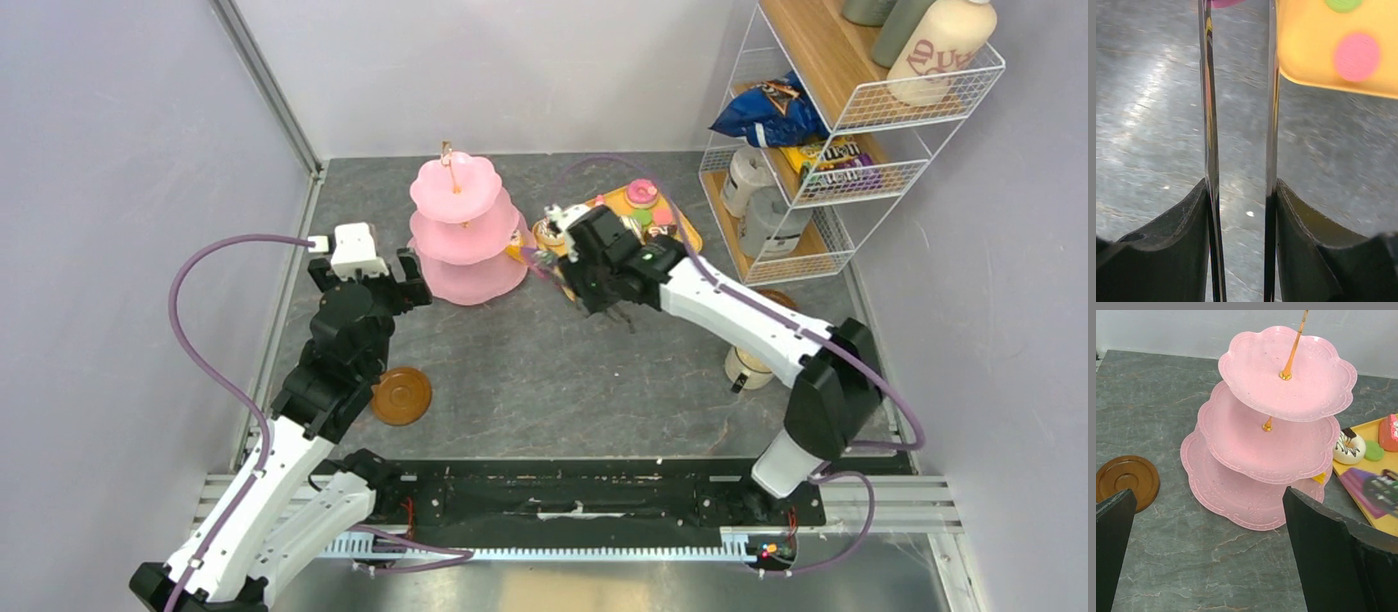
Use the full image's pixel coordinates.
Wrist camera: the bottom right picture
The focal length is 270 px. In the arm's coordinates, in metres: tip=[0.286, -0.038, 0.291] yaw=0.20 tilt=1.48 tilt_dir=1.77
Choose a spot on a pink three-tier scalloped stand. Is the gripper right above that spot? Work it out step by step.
Pink three-tier scalloped stand: at (1262, 436)
Going straight down, the gripper lands at: (1201, 588)
Error right in the image ≈ 0.083 m
Error up in the image ≈ 0.187 m
Image right, in the arm's axes = (cos(yaw), sin(yaw)) = (cos(0.20), sin(0.20)) = (0.980, 0.199)
Image up, in the arm's axes = (-sin(yaw), cos(yaw)) = (-0.199, 0.980)
Move = error right × image right + error up × image up = 0.083 × (0.980, 0.199) + 0.187 × (-0.199, 0.980) = (0.044, 0.200) m
Target = tip + move = (0.286, -0.038) + (0.044, 0.200) = (0.330, 0.162) m
Length of the move = √(0.044² + 0.200²) = 0.205 m
Lined up (within 0.02 m)? 0.205 ≥ 0.02, so no
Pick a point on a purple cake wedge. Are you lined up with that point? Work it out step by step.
Purple cake wedge: at (1360, 489)
Going straight down, the gripper lands at: (1201, 588)
Error right in the image ≈ 0.209 m
Error up in the image ≈ 0.107 m
Image right, in the arm's axes = (cos(yaw), sin(yaw)) = (cos(0.20), sin(0.20)) = (0.980, 0.199)
Image up, in the arm's axes = (-sin(yaw), cos(yaw)) = (-0.199, 0.980)
Move = error right × image right + error up × image up = 0.209 × (0.980, 0.199) + 0.107 × (-0.199, 0.980) = (0.184, 0.146) m
Target = tip + move = (0.286, -0.038) + (0.184, 0.146) = (0.470, 0.108) m
Length of the move = √(0.184² + 0.146²) = 0.235 m
Lined up (within 0.02 m)? 0.235 ≥ 0.02, so no
